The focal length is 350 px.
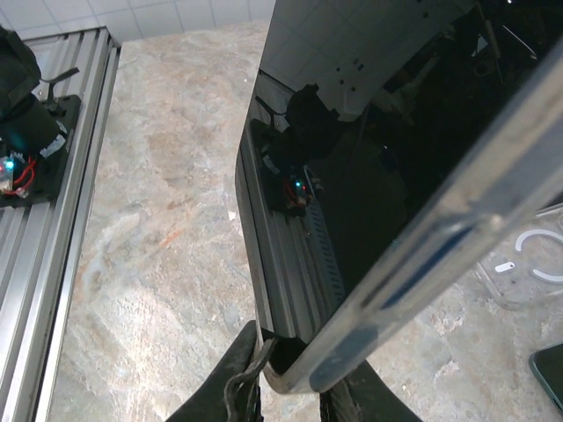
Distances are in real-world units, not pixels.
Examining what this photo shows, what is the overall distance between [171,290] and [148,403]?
0.096 metres

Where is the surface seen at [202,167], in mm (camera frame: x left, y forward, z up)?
(100, 419, 54)

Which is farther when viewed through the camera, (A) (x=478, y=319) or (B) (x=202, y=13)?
(B) (x=202, y=13)

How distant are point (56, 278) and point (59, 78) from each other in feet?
1.199

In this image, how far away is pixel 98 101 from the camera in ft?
1.723

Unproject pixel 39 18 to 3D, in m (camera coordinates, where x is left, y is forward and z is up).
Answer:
(0.441, 0.611, 0.346)

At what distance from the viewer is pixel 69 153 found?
1.475 feet

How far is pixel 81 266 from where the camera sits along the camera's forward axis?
1.150ft

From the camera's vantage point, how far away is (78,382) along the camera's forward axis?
0.286m

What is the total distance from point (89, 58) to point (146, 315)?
19.49 inches

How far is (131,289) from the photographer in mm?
332

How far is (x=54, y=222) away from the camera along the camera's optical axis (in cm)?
38.4

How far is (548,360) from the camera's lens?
265 mm

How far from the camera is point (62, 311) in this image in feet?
1.065

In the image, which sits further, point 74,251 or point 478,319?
point 74,251

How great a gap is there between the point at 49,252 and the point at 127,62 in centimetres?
36.0

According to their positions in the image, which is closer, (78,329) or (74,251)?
(78,329)
